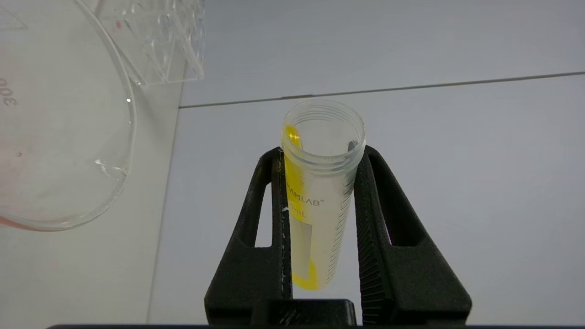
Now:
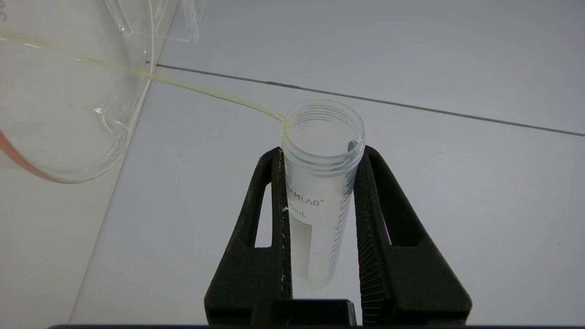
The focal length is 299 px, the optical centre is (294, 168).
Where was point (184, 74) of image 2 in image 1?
[204, 109]
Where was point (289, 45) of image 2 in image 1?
[295, 57]
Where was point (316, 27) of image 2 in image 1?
[318, 33]
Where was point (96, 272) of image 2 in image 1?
[156, 305]
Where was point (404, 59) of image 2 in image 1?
[414, 40]
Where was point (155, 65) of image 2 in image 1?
[177, 107]
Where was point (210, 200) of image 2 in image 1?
hidden
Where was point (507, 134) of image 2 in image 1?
[551, 88]
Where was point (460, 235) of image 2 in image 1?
[517, 210]
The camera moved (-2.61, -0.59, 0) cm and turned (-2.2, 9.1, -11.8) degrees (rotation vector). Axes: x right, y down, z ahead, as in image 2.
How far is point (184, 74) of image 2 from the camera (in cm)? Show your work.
In image 1: (204, 109)
Lens distortion: small
Without the rotation = (204, 109) rotated by (2.2, -9.1, 11.8) degrees = (165, 70)
Parallax in x = 165 - 184 = -19 px
Pixels from centre = 165 - 294 = -129 px
Depth = (focal length × move right - pixels from centre × move ahead) / parallax = (299 × (-2.61) - (-129) × 0) / (-19) = (-780.39 - 0) / (-19) = -780.39 / (-19) = 41.1 cm
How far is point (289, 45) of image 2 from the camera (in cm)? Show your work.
In image 1: (295, 57)
Lens distortion: small
Without the rotation = (295, 57) rotated by (2.2, -9.1, 11.8) degrees = (272, 41)
Parallax in x = 272 - 289 = -17 px
Pixels from centre = 272 - 294 = -22 px
Depth = (focal length × move right - pixels from centre × move ahead) / parallax = (299 × (-2.61) - (-22) × 0) / (-17) = (-780.39 - 0) / (-17) = -780.39 / (-17) = 45.9 cm
